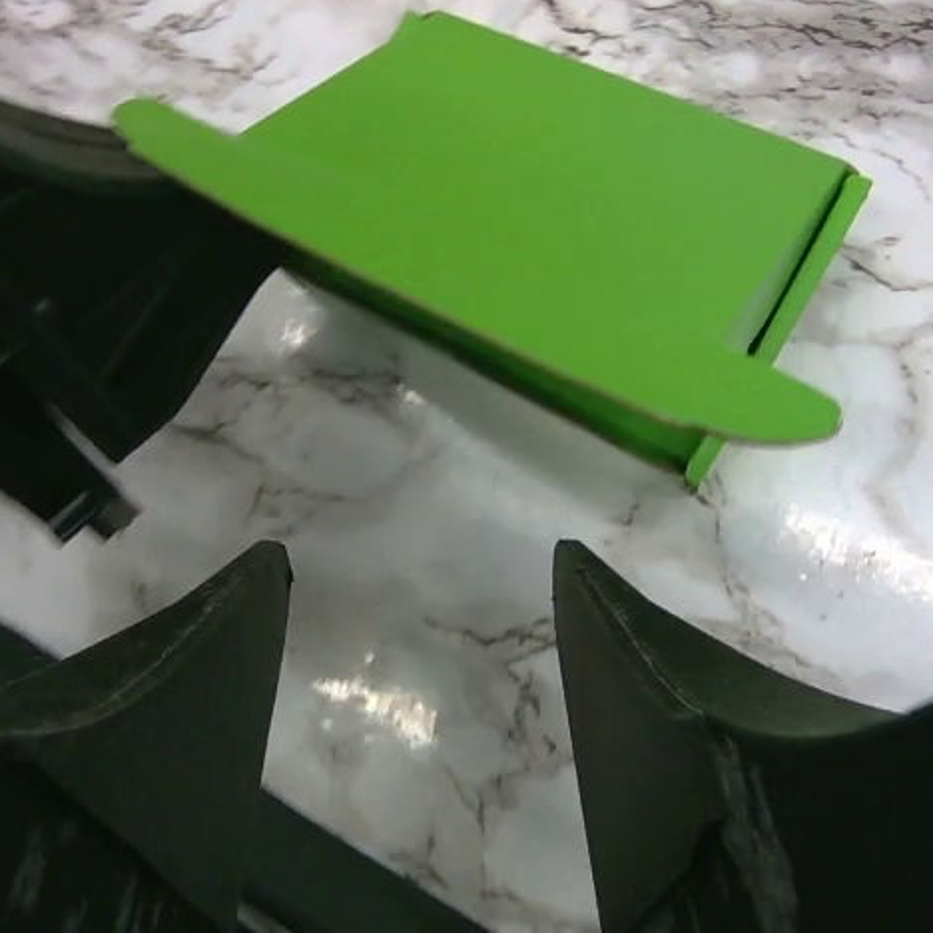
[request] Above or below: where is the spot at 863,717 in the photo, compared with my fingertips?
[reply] below
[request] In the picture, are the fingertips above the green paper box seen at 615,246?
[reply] nope
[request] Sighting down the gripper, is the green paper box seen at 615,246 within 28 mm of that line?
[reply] nope
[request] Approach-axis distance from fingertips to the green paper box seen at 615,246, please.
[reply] 0.05 m
